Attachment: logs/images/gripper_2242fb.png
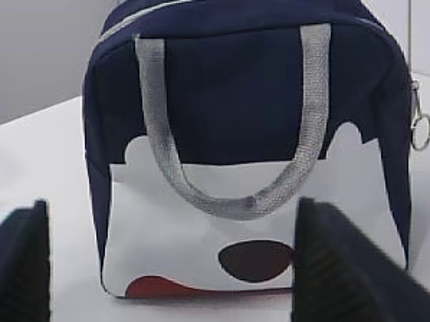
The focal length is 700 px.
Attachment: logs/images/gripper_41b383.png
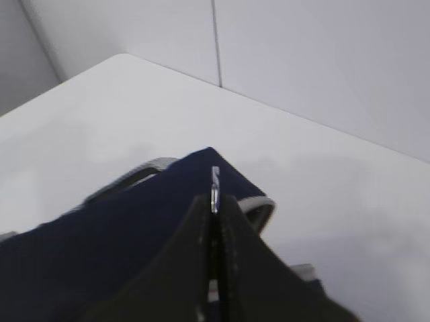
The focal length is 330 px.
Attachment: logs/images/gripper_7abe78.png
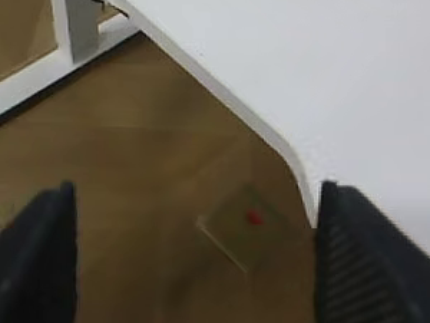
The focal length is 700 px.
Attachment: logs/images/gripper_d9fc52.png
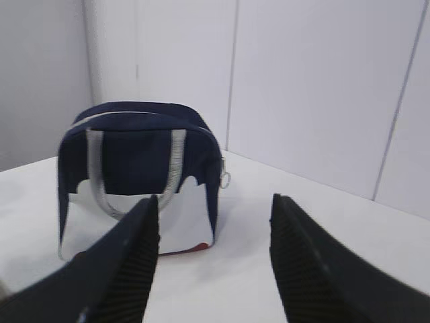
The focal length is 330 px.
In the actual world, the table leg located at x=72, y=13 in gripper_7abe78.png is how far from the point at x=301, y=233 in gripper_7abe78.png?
54.9 centimeters

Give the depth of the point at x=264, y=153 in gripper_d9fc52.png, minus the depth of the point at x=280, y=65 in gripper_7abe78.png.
43.0 centimeters

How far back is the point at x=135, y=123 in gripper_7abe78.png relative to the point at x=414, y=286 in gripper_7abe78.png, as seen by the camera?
122.6 centimeters

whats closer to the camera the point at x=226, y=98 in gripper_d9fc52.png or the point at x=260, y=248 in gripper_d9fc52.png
the point at x=260, y=248 in gripper_d9fc52.png

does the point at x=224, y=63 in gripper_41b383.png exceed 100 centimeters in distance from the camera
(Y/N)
N

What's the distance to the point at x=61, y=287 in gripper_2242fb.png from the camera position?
59.1 centimeters

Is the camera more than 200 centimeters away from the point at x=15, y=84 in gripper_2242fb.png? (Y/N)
N

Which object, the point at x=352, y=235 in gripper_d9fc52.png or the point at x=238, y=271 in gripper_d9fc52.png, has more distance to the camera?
the point at x=352, y=235 in gripper_d9fc52.png

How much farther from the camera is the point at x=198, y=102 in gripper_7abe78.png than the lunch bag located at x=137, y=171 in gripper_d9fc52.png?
89.3 centimeters

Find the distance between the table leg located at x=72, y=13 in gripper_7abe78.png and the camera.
121.2 centimeters

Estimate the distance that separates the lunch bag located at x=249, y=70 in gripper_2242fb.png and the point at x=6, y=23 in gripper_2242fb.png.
90.3 centimeters

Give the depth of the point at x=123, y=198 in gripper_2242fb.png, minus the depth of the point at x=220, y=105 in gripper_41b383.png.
-8.4 centimeters

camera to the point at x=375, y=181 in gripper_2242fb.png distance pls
51.6 centimeters

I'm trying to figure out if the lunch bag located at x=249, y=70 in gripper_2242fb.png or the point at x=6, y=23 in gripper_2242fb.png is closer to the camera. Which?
the lunch bag located at x=249, y=70 in gripper_2242fb.png

